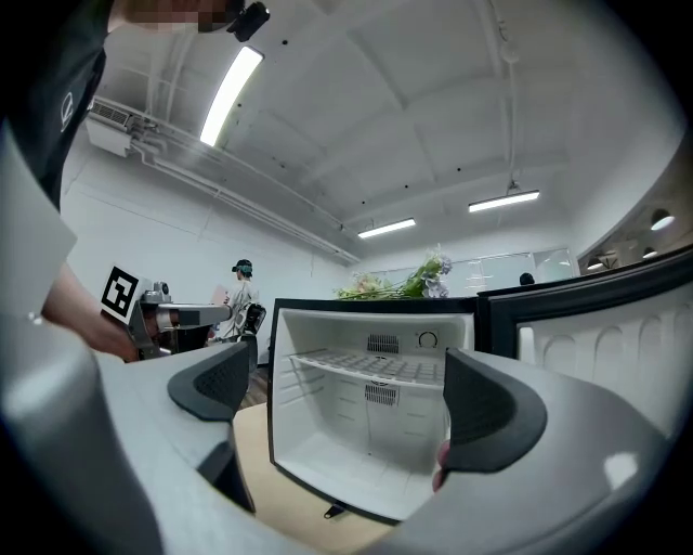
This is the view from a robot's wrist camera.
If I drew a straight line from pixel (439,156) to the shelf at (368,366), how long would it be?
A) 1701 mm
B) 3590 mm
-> B)
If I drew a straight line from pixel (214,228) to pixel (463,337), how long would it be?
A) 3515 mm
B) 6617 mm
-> A)
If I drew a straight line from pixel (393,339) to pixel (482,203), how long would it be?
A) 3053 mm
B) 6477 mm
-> A)
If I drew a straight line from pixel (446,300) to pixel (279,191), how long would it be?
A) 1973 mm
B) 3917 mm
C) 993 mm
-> B)
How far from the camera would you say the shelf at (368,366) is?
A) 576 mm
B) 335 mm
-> B)
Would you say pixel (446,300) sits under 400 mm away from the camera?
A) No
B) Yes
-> B)
